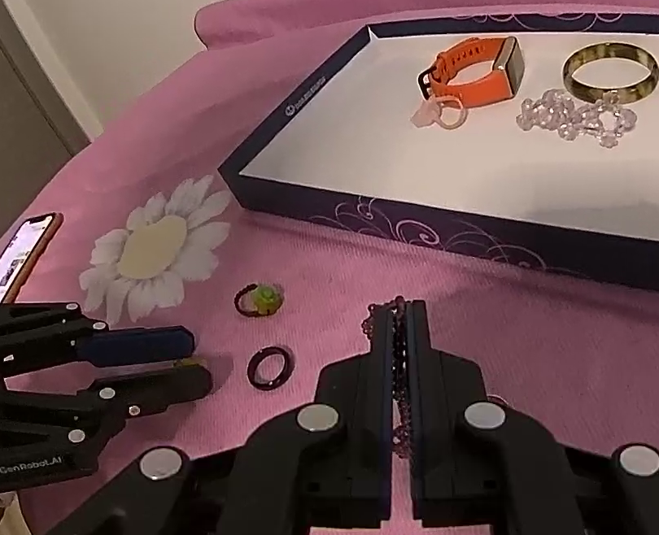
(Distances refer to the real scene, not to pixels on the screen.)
The distance from the spot at pixel <8, 37> to the spot at pixel <295, 341> is 57.7 inches.
Along the camera's viewing axis, the spot at pixel <8, 37> is 44.5 inches out.
In the real scene, the spot at pixel <410, 119> and the spot at pixel <475, 151> are separated by 2.4 inches, point to point.
The range from the camera to the spot at pixel <295, 341> is 9.1 inches.
